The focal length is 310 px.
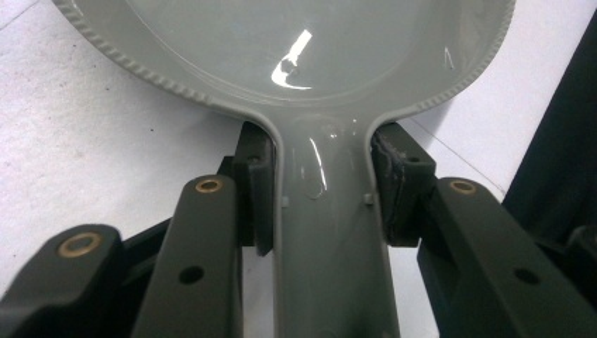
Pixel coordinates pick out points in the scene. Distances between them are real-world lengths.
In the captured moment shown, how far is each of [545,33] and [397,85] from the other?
114 mm

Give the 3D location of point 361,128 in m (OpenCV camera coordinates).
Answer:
(0.020, -0.013, 0.099)

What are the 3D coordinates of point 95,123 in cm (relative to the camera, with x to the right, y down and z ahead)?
(-7.3, -1.6, 10.8)

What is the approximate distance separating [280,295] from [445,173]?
3.72 inches

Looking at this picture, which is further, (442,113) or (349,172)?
(442,113)

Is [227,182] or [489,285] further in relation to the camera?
[227,182]

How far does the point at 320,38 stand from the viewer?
12.3cm

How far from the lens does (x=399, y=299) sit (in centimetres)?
12.2

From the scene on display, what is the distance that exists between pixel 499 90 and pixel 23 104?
0.656 feet

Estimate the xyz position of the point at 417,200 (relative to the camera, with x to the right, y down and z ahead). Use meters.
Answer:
(0.031, 0.008, 0.079)

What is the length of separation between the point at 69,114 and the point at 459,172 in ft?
0.516

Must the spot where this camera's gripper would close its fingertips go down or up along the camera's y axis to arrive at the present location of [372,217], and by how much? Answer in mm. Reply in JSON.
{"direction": "down", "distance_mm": 18}

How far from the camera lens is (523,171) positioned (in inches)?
5.69

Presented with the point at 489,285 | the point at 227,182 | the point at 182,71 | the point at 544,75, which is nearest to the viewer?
the point at 489,285

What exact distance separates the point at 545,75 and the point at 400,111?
0.379 feet

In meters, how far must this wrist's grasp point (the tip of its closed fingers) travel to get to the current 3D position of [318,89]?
0.028

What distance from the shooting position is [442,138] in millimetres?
138

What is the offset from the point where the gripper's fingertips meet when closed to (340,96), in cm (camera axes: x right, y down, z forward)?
(1.1, -2.3, 0.9)

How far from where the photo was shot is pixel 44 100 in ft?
0.348

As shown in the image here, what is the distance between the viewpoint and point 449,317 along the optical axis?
65 millimetres

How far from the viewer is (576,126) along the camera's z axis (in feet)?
0.518

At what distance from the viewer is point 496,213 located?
0.221ft

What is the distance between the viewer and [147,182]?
0.108 meters

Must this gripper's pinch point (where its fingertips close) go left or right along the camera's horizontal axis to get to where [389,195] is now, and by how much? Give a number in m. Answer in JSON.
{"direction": "right", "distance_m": 0.020}

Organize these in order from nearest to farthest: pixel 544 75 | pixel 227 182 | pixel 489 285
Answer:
1. pixel 489 285
2. pixel 227 182
3. pixel 544 75

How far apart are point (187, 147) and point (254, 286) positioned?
2.23 inches
